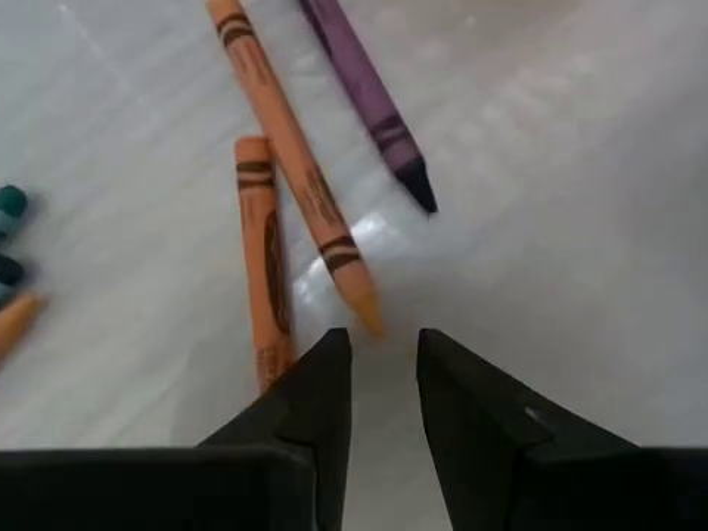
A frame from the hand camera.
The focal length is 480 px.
Gripper needs to face the loose crayons at 291,162. What's the shift across and up/down? Tell me briefly.
Answer:
Slide 2.1 centimeters left and 4.1 centimeters up.
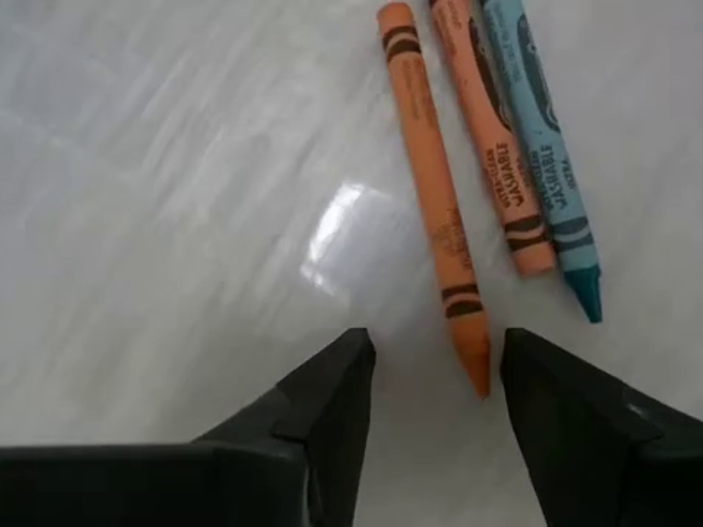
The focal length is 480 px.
Gripper needs to face the teal-blue crayon at 547,147. What's the shift across and up/down? Tell me briefly.
Answer:
Slide 2.3 centimeters right and 4.5 centimeters up.
